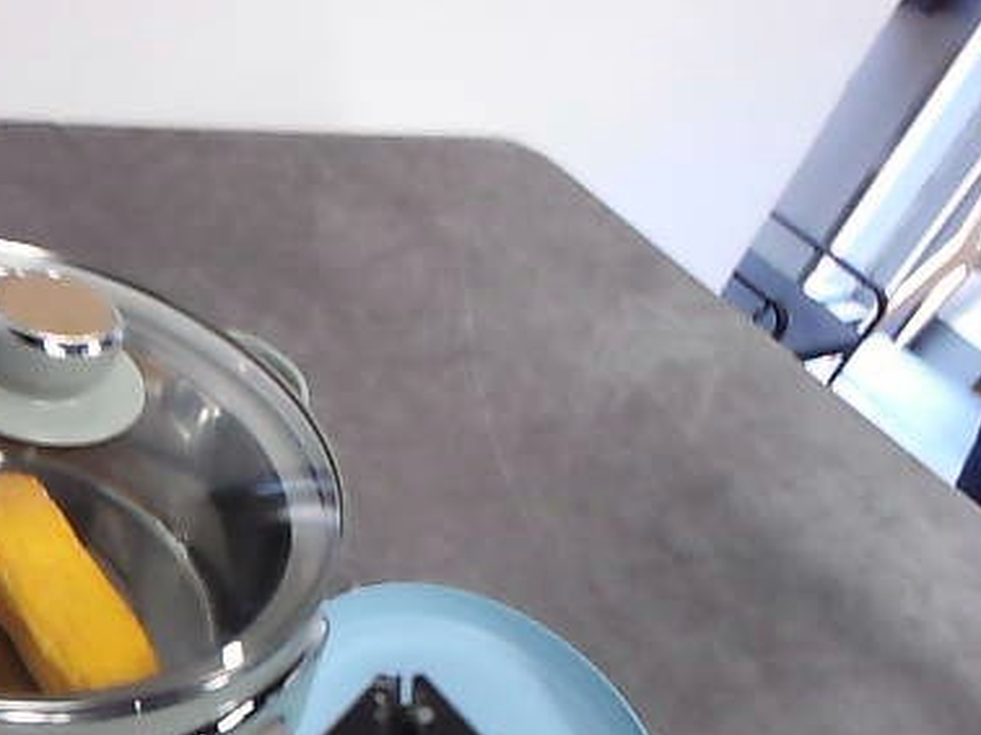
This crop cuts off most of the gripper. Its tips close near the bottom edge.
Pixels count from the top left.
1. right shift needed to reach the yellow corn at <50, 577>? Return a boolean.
false
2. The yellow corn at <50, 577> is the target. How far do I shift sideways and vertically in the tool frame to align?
Go 0.128 meters to the left and 0.114 meters down.
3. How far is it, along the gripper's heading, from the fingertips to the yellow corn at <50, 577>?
0.277 meters ahead.
